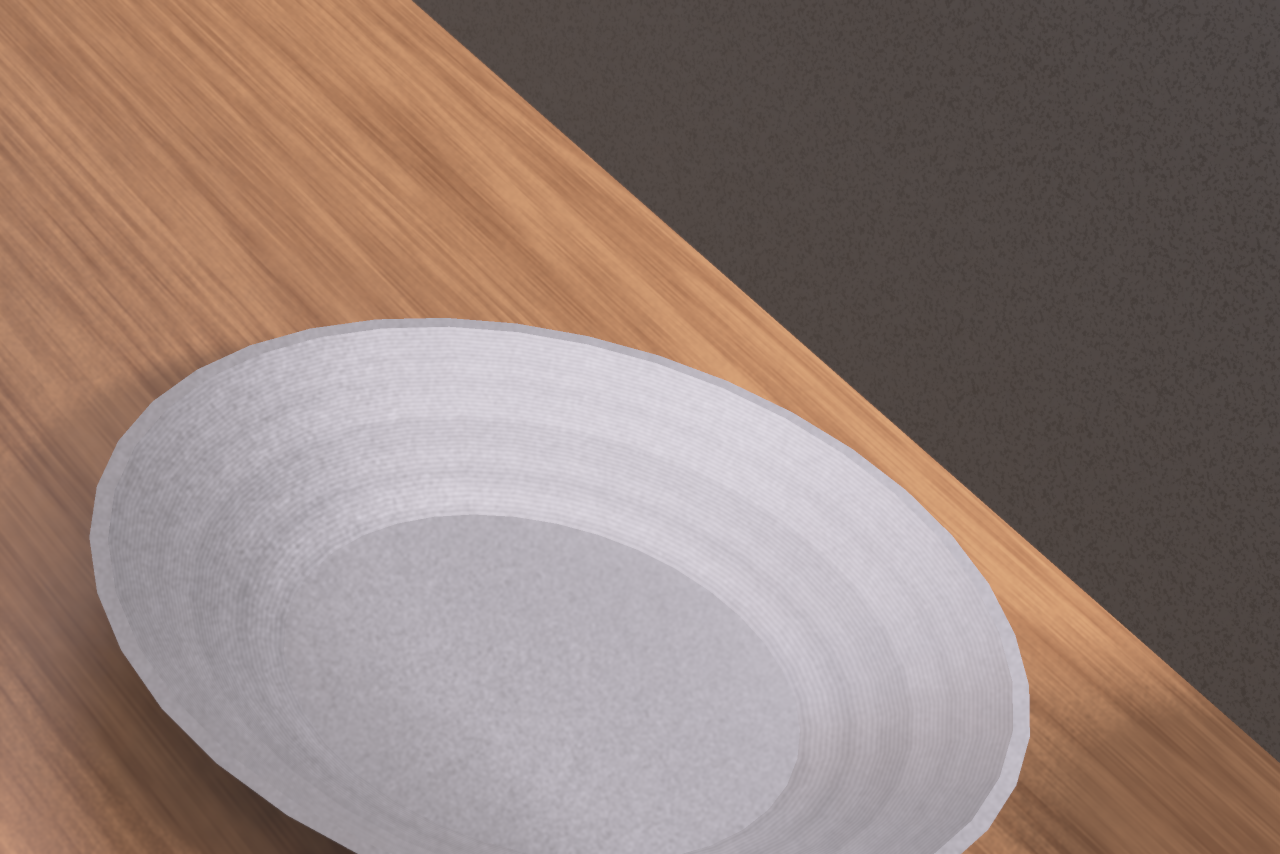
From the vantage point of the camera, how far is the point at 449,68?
0.695 meters

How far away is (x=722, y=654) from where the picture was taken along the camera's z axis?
52.6 cm

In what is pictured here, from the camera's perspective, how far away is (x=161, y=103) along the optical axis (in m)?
0.647

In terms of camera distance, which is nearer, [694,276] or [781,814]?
[781,814]

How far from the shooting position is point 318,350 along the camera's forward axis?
54.1 centimetres

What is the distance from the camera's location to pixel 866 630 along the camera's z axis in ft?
1.737

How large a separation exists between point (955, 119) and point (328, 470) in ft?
1.525

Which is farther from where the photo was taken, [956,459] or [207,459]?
[956,459]

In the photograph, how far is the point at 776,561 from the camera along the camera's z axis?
21.42 inches

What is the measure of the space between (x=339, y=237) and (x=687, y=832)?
0.187 meters

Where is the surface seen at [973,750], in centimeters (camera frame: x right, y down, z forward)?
(5.6, 5.5, 49.4)

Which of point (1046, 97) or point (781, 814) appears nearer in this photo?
point (781, 814)

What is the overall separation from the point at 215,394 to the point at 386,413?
36 millimetres

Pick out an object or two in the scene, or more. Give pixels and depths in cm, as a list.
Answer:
- plate (551, 604): 52.6 cm

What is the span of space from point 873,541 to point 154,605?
0.139m

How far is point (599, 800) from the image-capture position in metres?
0.485

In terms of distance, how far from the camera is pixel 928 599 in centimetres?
53.0

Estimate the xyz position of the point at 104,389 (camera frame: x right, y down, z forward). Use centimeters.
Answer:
(-10.1, -0.7, 55.3)
